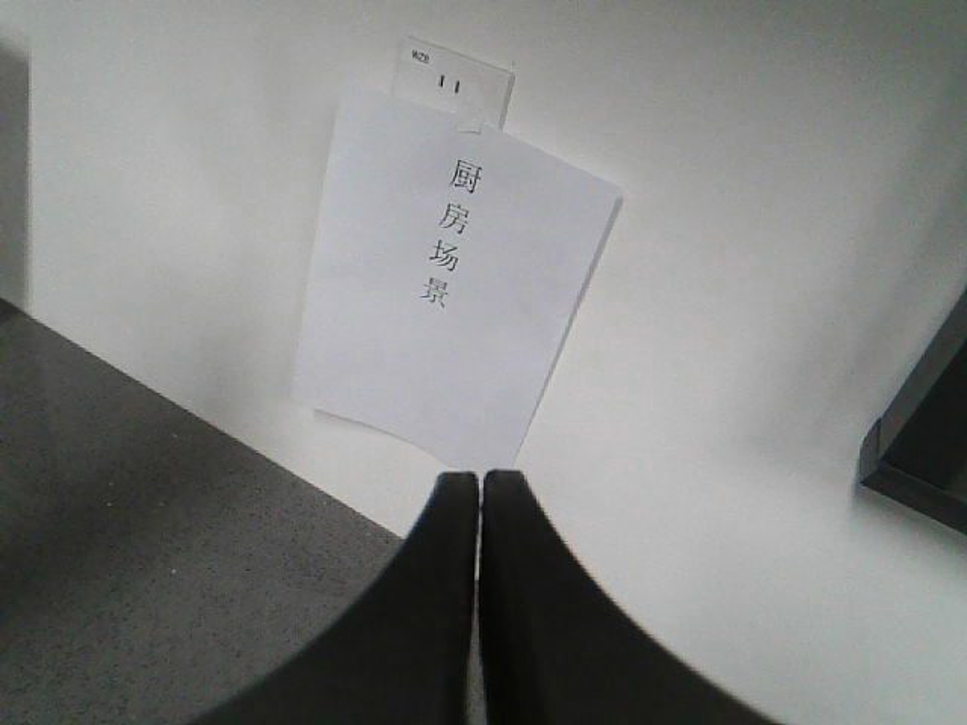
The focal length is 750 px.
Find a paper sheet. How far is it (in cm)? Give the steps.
Pixel: (458, 240)
Edges: (318, 234), (564, 334)
Apparent span = √((564 - 318)² + (334 - 234)²) = 266 px
Real span ≈ 21.4 cm
Depth = focal length × real span / apparent span = 750 × 21.4 / 266 = 60.3 cm
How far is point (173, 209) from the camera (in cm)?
70.5
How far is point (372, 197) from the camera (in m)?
0.578
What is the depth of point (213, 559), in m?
0.660
